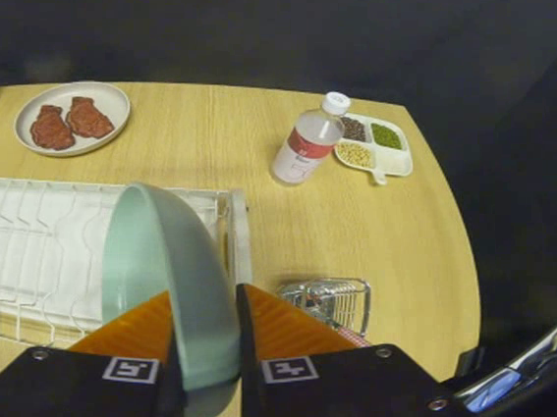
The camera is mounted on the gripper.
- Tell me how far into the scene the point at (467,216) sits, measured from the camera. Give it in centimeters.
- Somewhere near 95.5 cm.
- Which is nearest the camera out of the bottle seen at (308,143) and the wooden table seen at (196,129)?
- The bottle is nearer the lens.
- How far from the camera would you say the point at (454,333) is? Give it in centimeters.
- Maybe 42.4 cm.
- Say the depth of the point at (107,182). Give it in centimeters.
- I'd estimate 38.4 cm.
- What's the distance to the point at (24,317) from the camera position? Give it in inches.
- About 10.7 in from the camera.
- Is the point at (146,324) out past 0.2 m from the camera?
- no
